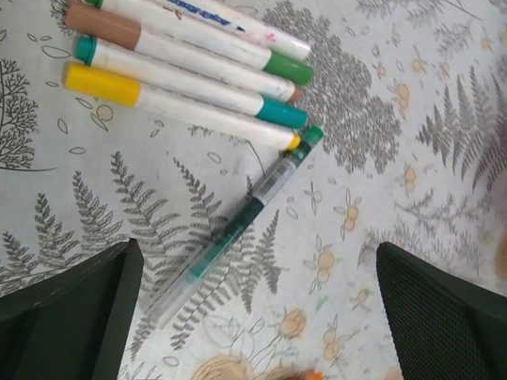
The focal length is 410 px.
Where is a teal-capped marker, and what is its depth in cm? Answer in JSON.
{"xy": [101, 54], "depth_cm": 17.5}
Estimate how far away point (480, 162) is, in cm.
33.6
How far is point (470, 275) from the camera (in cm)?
33.7
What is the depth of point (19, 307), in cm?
8.3
